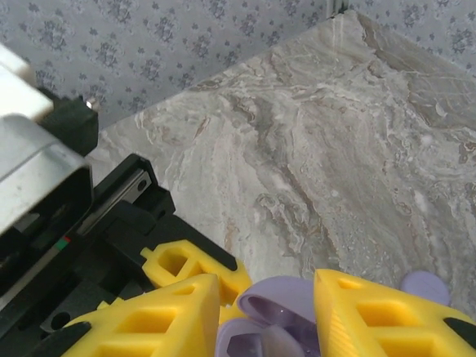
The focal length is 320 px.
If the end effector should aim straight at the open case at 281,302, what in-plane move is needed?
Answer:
Lining up the fingers on the open case at 281,302 means moving them 0.5 centimetres right and 1.6 centimetres down.
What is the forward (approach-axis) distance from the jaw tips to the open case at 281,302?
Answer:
The axial distance from the jaws to the open case at 281,302 is 0.8 centimetres.
